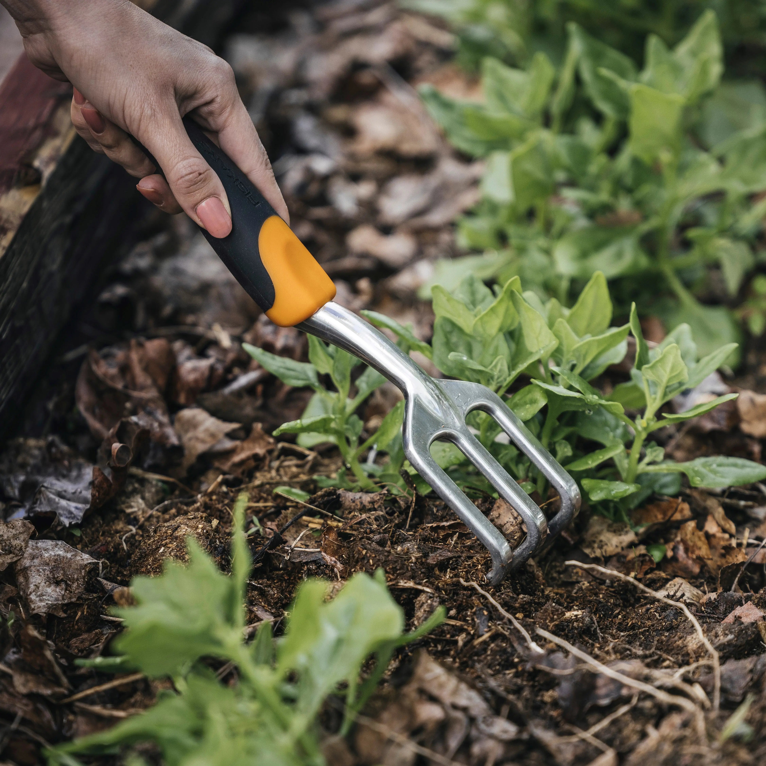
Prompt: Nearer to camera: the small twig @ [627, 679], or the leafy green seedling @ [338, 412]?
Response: small twig

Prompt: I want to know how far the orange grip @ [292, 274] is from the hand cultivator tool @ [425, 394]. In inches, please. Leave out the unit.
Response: 3.2

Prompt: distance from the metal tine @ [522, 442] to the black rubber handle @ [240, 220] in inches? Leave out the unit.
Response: 6.5

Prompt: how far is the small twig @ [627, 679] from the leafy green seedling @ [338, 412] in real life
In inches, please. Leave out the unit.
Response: 7.1

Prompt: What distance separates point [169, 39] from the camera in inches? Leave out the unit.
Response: 18.0

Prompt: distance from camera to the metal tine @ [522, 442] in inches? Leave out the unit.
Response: 17.5

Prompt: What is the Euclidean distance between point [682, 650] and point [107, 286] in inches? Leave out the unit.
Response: 15.8

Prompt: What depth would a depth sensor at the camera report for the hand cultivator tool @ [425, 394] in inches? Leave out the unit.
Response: 17.3

